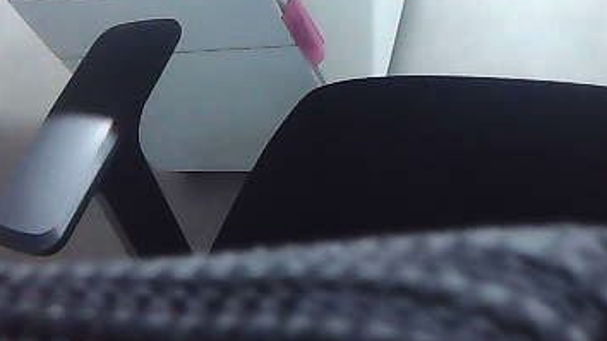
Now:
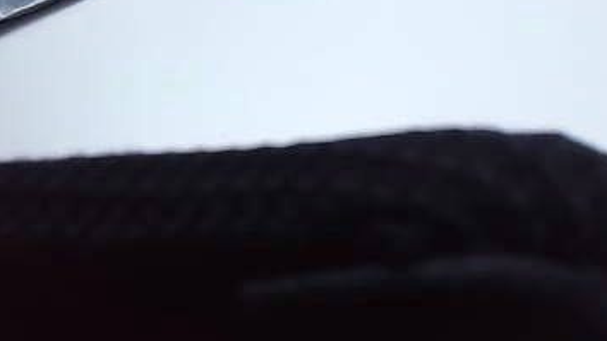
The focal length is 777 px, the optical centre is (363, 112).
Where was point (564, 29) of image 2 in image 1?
out of view
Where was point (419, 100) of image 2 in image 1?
out of view
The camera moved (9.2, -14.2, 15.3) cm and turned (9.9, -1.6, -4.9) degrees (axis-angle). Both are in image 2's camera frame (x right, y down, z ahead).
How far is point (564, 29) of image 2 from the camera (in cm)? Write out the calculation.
Match in image 1: out of view, so can't triangulate
Depth by eye: about 46.5 cm
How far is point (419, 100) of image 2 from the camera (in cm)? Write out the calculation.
Match in image 1: out of view, so can't triangulate
Depth by eye: about 45.1 cm
